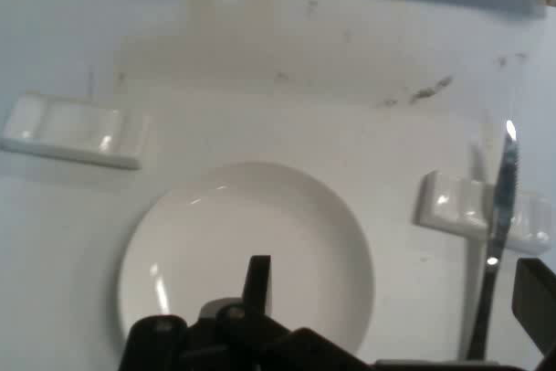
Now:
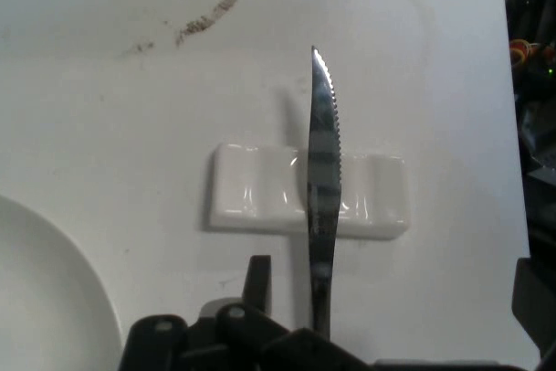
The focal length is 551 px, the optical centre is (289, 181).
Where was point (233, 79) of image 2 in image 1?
[443, 131]
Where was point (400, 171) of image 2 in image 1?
[551, 210]
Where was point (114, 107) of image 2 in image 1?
[368, 137]
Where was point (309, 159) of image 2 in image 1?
[495, 190]
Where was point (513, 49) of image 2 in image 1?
out of view
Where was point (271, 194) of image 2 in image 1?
[465, 208]
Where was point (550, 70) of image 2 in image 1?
out of view
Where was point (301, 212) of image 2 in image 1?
[484, 224]
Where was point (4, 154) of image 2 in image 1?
[302, 155]
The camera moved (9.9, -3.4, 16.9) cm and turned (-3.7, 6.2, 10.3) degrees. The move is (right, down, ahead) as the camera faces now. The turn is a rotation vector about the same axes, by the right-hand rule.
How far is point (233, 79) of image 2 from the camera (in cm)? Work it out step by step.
Match in image 1: (443, 131)
Lens distortion: small
With the camera's turn undone = (443, 131) rotated by (3.7, -6.2, -10.3) degrees = (367, 75)
Parallax in x = 367 - 233 = 134 px
Pixels from centre = 367 - 289 = 78 px
Depth = (focal length * move right - pixels from centre * move ahead) / parallax = (551 * 9.9 - 78 * 16.9) / 134 = (5454.9 - 1318.2) / 134 = 4136.7 / 134 = 30.9 cm
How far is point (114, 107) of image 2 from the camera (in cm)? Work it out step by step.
Match in image 1: (368, 137)
Lens distortion: small
With the camera's turn undone = (368, 137) rotated by (3.7, -6.2, -10.3) degrees = (296, 94)
Parallax in x = 296 - 114 = 182 px
Pixels from centre = 296 - 289 = 7 px
Depth = (focal length * move right - pixels from centre * move ahead) / parallax = (551 * 9.9 - 7 * 16.9) / 182 = (5454.9 - 118.3) / 182 = 5336.6 / 182 = 29.3 cm
